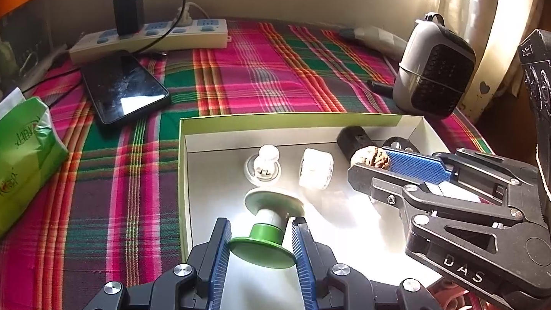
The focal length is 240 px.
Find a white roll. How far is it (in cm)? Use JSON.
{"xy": [316, 168], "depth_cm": 16.0}
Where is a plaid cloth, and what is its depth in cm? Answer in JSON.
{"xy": [261, 64], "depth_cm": 29.4}
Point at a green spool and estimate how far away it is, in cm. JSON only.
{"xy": [267, 237], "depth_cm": 10.4}
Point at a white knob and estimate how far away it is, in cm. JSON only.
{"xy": [263, 162], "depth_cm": 15.5}
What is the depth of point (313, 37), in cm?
40.5
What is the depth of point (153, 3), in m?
0.351
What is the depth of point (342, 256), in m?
0.144
